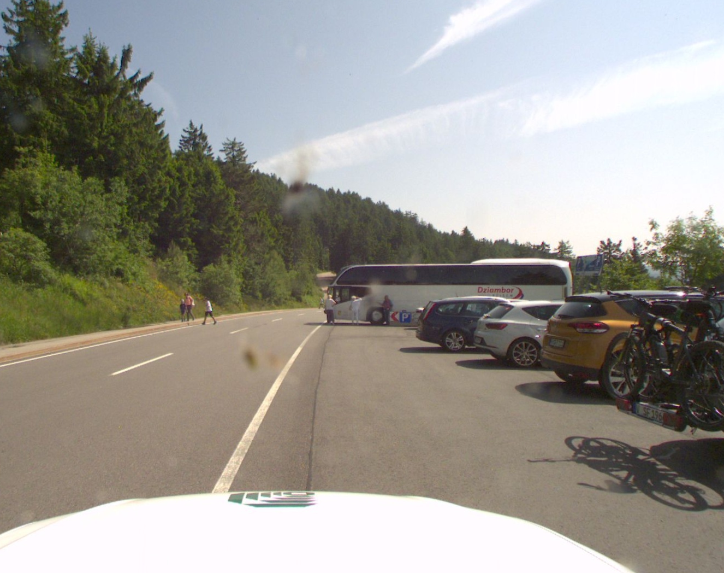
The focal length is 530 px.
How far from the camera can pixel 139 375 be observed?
380 inches

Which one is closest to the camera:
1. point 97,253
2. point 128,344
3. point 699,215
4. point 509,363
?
point 509,363

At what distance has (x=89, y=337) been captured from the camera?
57.5 ft

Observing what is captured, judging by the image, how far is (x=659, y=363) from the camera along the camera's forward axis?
551 centimetres

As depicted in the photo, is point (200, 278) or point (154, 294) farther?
point (200, 278)

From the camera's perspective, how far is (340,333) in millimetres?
22183

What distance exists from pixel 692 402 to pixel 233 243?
5330cm

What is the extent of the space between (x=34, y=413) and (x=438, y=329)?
11.0 metres

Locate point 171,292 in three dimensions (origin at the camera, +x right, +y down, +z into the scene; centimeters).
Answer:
(-1434, 43, 3737)

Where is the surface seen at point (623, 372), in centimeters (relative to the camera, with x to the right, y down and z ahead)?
(274, 92, 642)

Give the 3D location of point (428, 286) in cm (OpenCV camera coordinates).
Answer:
(327, -2, 3042)

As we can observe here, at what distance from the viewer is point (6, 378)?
905 cm

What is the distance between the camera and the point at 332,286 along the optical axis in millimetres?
30864

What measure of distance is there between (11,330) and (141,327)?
8.38 meters

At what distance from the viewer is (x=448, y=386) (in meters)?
9.30

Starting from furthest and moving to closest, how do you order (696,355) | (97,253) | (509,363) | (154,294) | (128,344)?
(154,294), (97,253), (128,344), (509,363), (696,355)

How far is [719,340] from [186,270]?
43830 mm

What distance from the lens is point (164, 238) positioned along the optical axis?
62.2m

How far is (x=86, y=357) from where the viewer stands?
41.7 ft

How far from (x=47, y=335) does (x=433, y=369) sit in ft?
47.6

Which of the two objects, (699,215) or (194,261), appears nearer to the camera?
(699,215)

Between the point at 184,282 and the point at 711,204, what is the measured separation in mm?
39817
